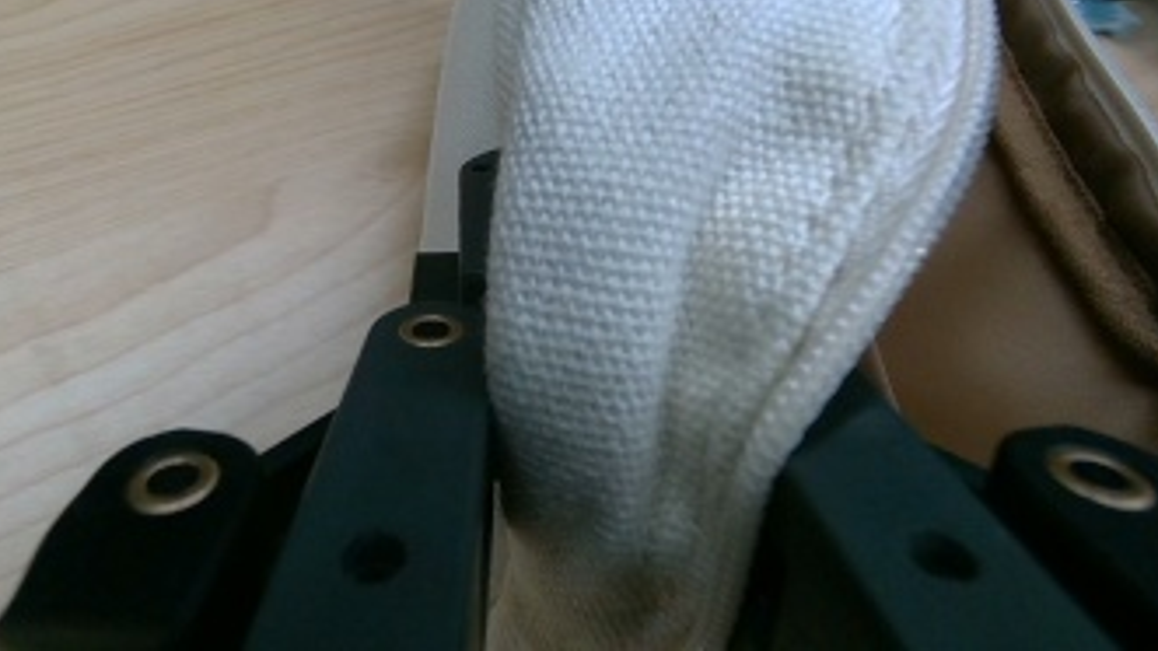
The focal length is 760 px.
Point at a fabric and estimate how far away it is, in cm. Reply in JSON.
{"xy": [746, 40], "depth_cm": 6.8}
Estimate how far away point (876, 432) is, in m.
0.064
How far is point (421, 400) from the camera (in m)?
0.070
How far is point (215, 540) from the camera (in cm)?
5.6
